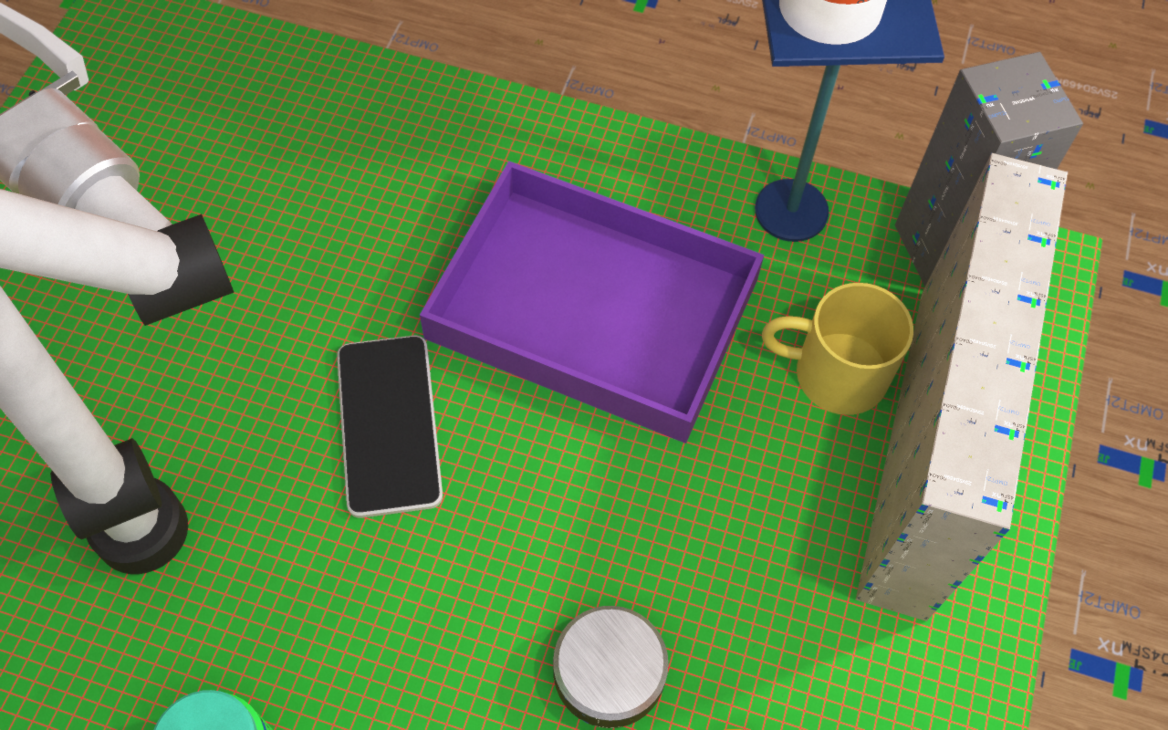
The estimated width of the phone is 3.0 inches.
In the depth comparison of the can and the mug, the closer one is the can.
Side to side, the width of the mug is about 4.2 inches.
From the tray at pixel (x=593, y=299) to the can at pixel (x=610, y=666) it is 13.1 inches.
Measured from the camera, the phone is 40.8 inches away.
In the real scene, the phone at pixel (x=388, y=427) and the mug at pixel (x=854, y=337) are separated by 16.0 inches, point to point.
